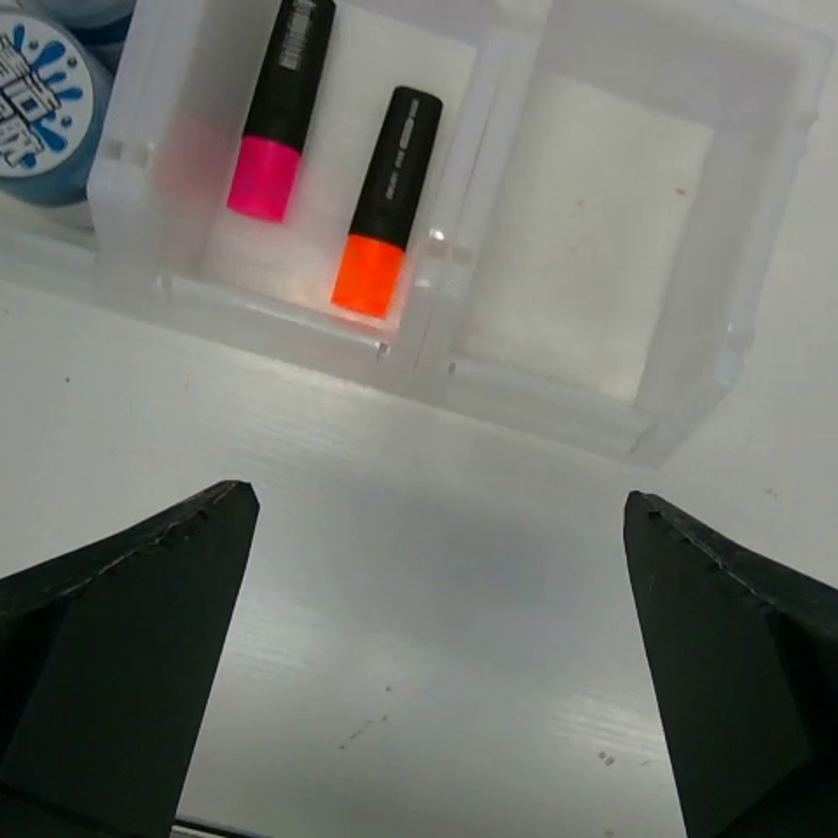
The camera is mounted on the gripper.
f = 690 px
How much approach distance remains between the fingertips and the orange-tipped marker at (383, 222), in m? ~0.184 m
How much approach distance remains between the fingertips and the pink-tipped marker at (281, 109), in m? ~0.218 m
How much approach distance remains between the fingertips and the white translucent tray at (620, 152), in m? ~0.232 m
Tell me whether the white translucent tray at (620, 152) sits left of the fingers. no
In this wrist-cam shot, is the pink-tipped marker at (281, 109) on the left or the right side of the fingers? left
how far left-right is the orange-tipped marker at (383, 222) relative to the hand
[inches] left: 1.2 in
